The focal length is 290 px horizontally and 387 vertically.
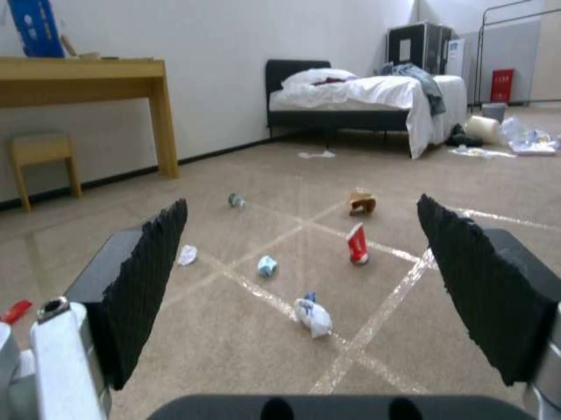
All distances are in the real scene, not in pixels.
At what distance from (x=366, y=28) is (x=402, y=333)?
5481 mm

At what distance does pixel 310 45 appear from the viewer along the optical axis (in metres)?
4.334

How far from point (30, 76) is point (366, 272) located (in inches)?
91.71

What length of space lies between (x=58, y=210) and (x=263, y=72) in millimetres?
2593

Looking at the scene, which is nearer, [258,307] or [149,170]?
[258,307]

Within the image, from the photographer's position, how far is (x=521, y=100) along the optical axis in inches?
203.32

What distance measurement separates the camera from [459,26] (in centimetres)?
589.6

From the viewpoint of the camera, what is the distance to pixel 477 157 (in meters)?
2.453

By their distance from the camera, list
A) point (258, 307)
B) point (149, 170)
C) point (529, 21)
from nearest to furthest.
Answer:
point (258, 307), point (149, 170), point (529, 21)

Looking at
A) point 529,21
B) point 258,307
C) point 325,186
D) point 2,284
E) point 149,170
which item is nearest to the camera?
point 258,307

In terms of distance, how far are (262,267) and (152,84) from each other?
6.872ft

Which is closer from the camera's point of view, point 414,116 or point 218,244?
point 218,244

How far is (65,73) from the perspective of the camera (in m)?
2.030

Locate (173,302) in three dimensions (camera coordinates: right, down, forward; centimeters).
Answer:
(-39.0, 25.2, 103.2)

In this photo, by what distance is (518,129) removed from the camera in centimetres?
275.8

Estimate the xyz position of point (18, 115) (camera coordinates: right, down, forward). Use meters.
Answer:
(-2.010, -0.542, 2.171)

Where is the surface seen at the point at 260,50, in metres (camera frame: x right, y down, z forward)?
(-0.271, -1.558, 3.689)

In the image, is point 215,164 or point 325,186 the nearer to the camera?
point 325,186

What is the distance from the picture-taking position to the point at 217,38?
324.6 centimetres

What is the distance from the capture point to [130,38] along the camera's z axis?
2.621 meters

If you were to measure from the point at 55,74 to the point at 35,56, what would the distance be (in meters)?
0.123

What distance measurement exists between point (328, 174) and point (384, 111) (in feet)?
2.918

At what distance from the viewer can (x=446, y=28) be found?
592.4 centimetres
